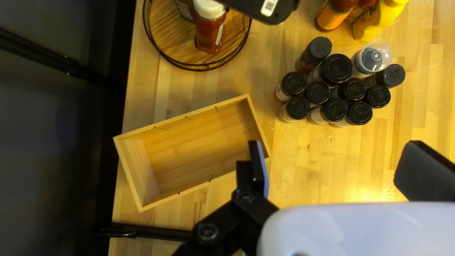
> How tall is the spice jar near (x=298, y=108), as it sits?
116 mm
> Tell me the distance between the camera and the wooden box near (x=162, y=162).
571 mm
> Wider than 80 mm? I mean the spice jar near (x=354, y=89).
no
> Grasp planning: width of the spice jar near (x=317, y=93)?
42 mm
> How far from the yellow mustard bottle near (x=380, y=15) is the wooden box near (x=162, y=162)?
538 mm
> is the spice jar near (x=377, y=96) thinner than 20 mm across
no
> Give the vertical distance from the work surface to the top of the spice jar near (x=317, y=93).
113 mm
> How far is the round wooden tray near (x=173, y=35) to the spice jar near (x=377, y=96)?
442 mm
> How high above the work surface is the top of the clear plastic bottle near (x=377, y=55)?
133 mm
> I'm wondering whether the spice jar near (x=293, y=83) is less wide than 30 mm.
no
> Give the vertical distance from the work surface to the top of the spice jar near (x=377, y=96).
109 mm
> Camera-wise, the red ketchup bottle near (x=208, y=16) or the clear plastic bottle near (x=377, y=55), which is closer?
the red ketchup bottle
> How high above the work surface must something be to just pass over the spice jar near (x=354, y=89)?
111 mm
